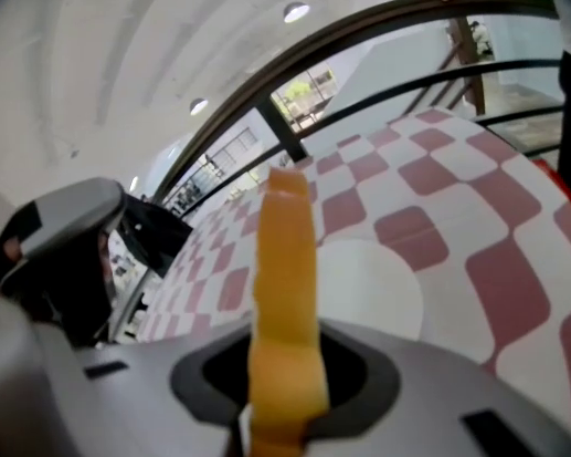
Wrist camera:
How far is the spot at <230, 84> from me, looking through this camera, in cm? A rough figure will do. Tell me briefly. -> Somewhere near 397 centimetres.
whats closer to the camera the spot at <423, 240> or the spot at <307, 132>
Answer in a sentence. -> That would be the spot at <423, 240>.
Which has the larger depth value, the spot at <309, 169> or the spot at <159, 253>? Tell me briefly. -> The spot at <159, 253>, I'd say.
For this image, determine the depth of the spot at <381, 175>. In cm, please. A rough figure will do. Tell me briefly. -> Roughly 24 centimetres from the viewpoint.
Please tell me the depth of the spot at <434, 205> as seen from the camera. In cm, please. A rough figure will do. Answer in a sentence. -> I'd say 15 centimetres.
